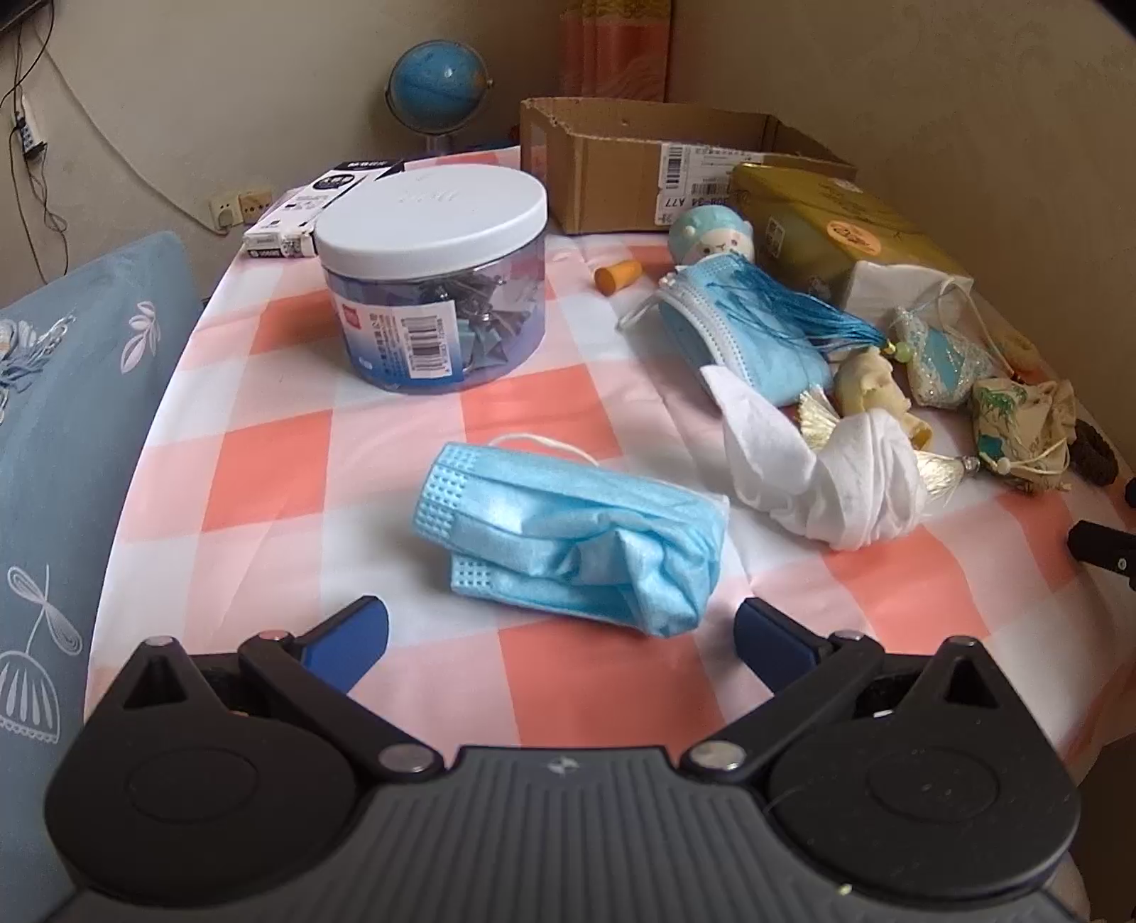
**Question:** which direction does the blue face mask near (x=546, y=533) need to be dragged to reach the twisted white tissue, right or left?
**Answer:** Right.

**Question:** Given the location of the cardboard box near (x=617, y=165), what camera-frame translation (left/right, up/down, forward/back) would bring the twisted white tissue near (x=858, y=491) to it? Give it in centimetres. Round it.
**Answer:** 6 cm to the left / 19 cm up / 13 cm forward.

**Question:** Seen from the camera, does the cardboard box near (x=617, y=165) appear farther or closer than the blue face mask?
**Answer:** Farther.

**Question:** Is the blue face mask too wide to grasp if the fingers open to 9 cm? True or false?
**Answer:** False.

